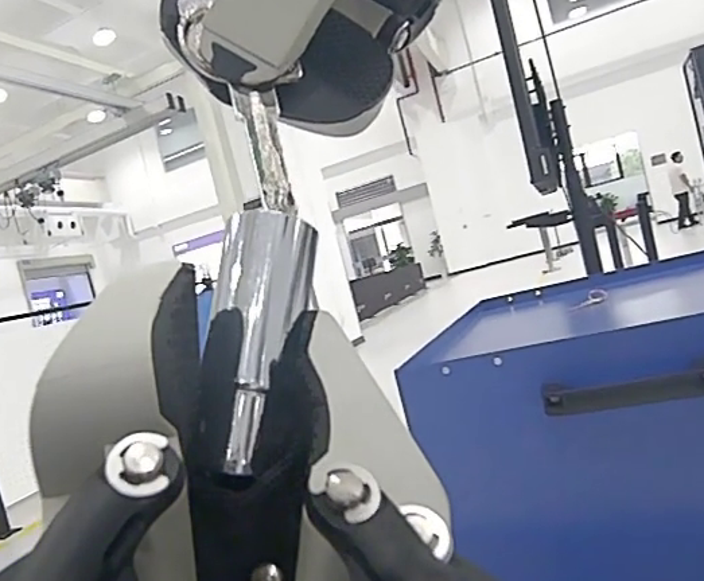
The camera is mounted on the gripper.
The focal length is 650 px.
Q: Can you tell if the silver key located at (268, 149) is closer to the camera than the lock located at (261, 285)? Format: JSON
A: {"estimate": false}
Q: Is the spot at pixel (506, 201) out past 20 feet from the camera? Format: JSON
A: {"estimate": true}
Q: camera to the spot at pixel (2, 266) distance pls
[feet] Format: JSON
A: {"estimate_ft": 21.3}
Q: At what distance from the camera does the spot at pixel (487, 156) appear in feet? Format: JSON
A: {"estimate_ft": 25.3}
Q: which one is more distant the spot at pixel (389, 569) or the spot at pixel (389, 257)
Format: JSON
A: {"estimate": "spot at pixel (389, 257)"}
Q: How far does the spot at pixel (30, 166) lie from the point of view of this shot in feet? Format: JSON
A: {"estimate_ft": 21.0}
